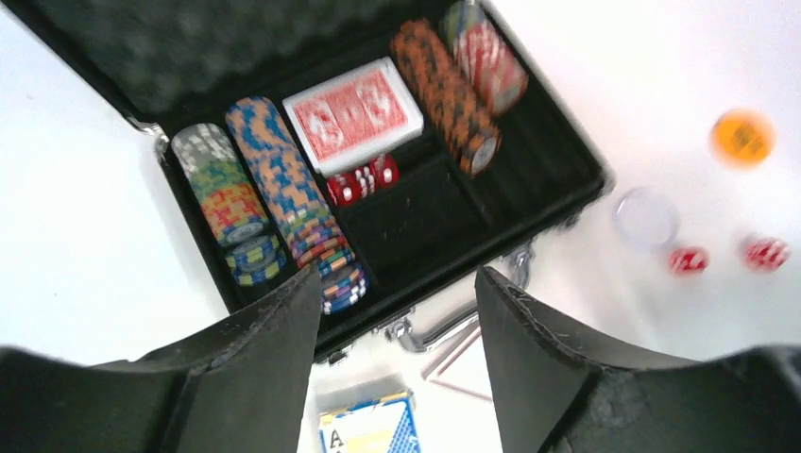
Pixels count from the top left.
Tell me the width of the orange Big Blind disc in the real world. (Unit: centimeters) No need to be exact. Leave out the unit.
5

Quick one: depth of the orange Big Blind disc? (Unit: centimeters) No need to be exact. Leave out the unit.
36

